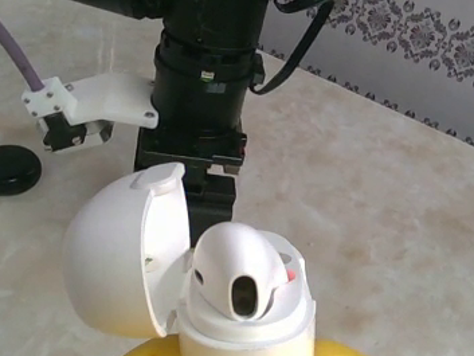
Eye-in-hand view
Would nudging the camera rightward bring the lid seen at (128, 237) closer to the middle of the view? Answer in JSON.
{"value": "no"}
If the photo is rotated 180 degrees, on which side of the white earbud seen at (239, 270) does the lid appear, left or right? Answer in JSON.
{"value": "right"}
